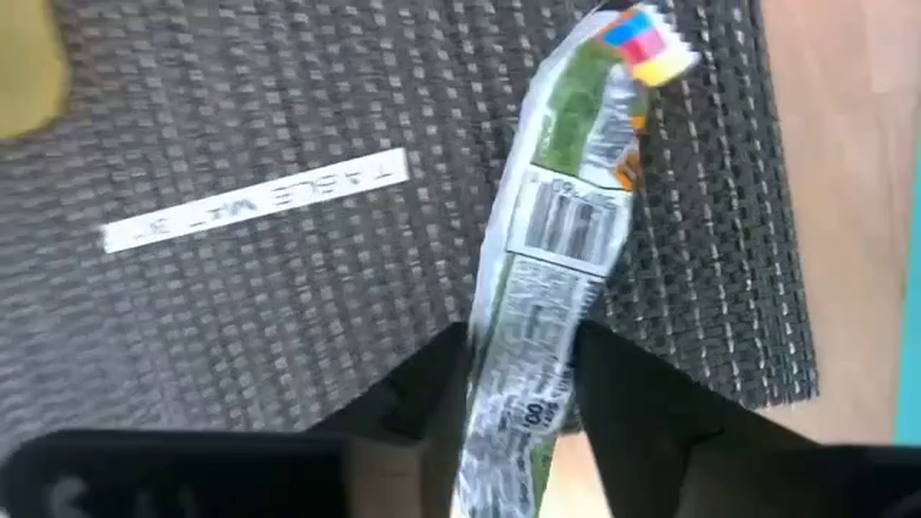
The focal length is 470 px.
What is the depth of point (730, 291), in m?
0.12
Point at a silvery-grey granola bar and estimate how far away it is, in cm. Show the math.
Position in the image: (554, 274)
Edge pixels: (486, 236), (605, 278)
Size in the image = √((605 − 486)² + (278 − 236)²) = 126 px
True size ≈ 2.6 cm
Depth = focal length × true size / size in the image = 470 × 2.6 / 126 = 9.7 cm
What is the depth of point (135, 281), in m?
0.14
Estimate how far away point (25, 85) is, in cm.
13.4
